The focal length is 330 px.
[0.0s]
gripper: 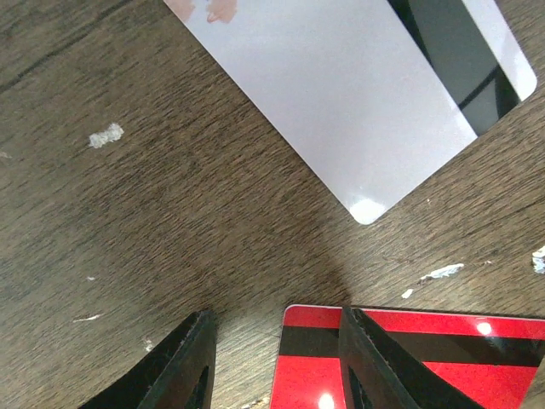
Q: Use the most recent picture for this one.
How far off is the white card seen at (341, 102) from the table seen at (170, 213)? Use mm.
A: 50 mm.
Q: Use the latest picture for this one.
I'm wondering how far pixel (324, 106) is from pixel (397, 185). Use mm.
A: 27 mm.
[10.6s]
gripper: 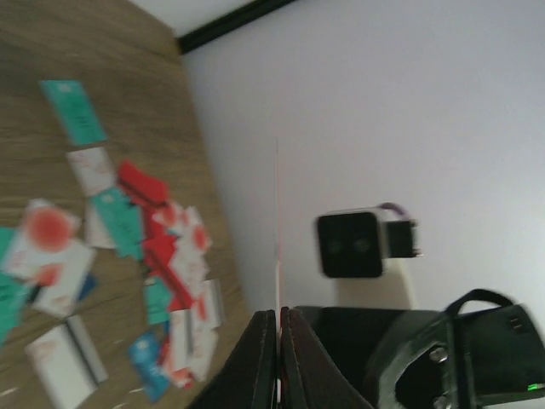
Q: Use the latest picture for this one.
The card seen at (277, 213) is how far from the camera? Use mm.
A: 767 mm.
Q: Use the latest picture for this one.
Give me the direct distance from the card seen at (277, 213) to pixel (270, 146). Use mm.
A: 154 mm.
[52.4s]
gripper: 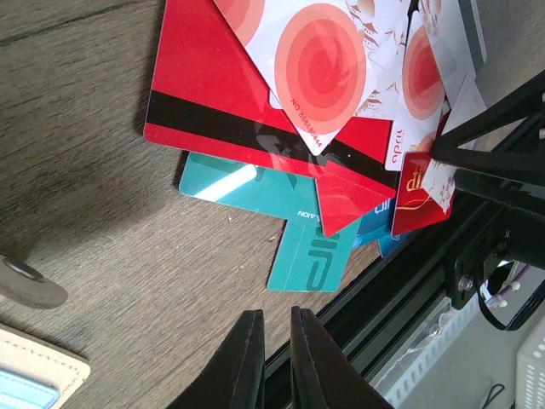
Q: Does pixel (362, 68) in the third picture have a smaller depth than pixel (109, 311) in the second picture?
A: Yes.
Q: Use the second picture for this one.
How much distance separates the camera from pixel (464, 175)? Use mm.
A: 643 mm.
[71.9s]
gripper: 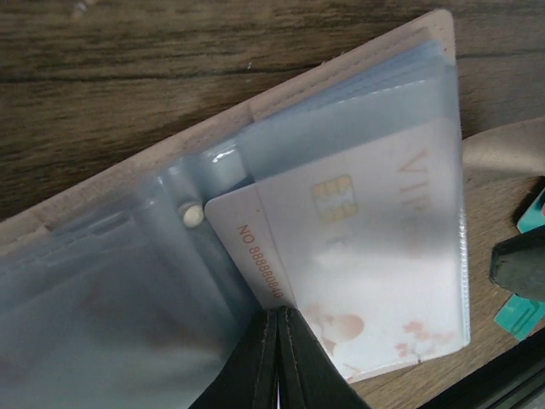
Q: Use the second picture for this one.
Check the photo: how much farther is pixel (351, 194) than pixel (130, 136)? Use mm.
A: 183 mm.
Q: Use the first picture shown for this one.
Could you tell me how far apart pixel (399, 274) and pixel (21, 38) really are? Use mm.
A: 107 mm.
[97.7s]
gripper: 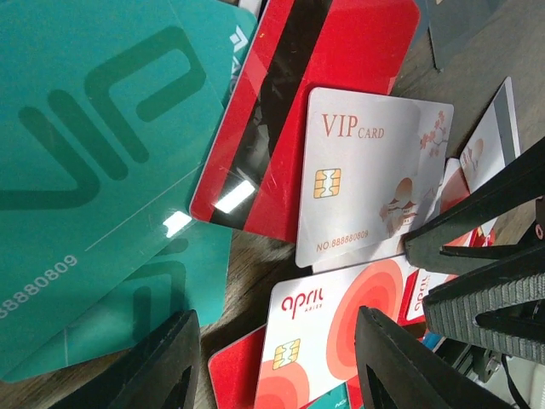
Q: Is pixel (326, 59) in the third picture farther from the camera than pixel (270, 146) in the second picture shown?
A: No.
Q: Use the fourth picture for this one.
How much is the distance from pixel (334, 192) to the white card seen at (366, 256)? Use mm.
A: 22 mm.
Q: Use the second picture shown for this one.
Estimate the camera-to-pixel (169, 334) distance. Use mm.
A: 502 mm.
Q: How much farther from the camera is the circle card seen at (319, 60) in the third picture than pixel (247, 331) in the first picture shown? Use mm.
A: 48 mm.
